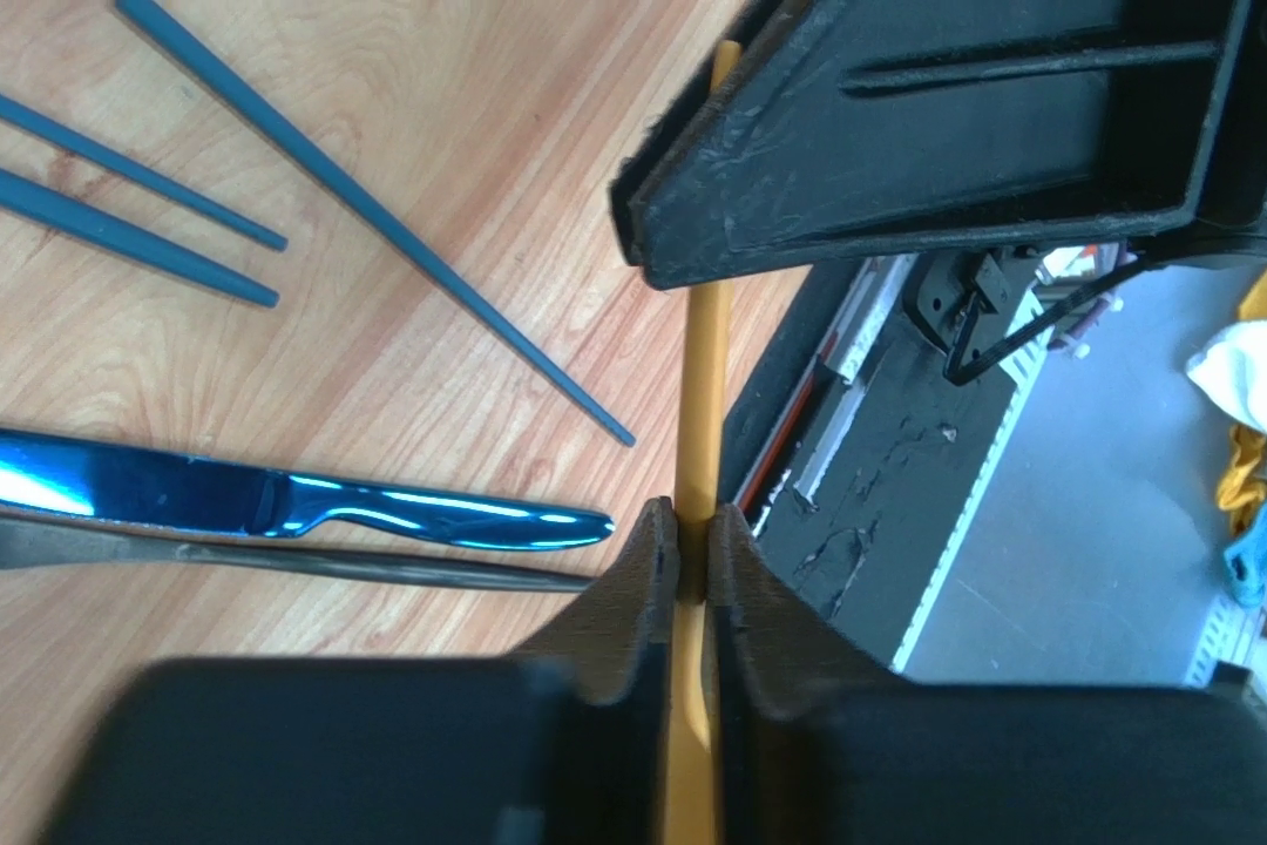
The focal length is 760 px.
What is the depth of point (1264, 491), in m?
0.582
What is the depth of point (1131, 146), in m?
0.114
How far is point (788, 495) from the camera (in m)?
0.330
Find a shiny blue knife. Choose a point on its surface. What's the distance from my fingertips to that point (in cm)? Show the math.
Where the fingertips would meet: pixel (694, 527), depth ≈ 14.9 cm
Shiny blue knife: pixel (85, 479), depth ≈ 18.8 cm
Forward = object depth − fingertip depth = 18.8 − 14.9 = 3.9 cm
Right of the fingertips ≈ -15.2 cm
Down from the fingertips ≈ -0.7 cm
Total distance = √(forward² + right² + down²) = √(3.9² + (-15.2)² + (-0.7)²) = 15.7 cm
